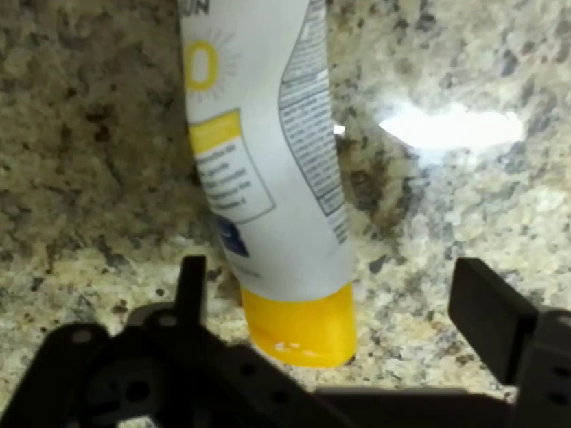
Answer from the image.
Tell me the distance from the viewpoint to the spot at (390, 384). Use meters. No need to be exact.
0.22m

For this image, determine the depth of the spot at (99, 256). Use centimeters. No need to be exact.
18cm

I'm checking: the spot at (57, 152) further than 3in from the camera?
Yep

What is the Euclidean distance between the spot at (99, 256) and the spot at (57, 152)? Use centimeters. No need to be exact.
4cm

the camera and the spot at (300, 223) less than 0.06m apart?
Nope

